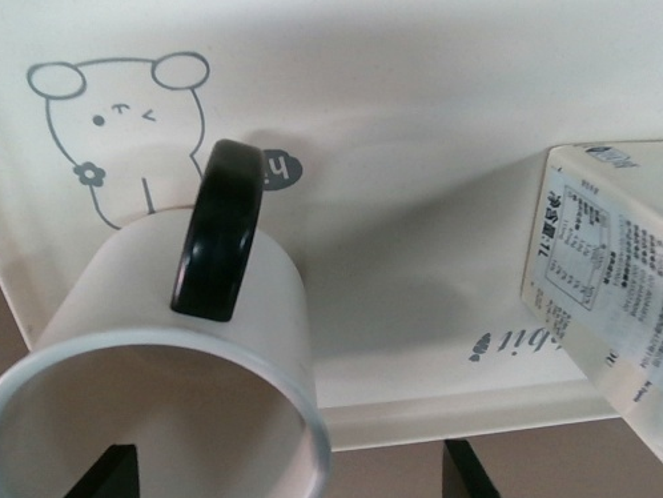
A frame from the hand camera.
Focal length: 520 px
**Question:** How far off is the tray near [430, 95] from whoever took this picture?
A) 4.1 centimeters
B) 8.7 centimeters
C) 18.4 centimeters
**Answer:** C) 18.4 centimeters

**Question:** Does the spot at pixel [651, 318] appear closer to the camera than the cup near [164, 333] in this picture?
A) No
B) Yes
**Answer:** A) No

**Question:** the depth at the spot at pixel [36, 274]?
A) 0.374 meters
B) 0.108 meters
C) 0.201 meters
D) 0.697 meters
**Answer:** C) 0.201 meters

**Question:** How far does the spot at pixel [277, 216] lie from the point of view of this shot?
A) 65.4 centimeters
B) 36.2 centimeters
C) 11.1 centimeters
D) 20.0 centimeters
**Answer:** D) 20.0 centimeters

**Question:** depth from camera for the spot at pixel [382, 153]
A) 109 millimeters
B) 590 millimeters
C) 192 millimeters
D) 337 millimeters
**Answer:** C) 192 millimeters

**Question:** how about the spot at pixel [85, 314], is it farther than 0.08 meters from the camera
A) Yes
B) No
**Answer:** A) Yes

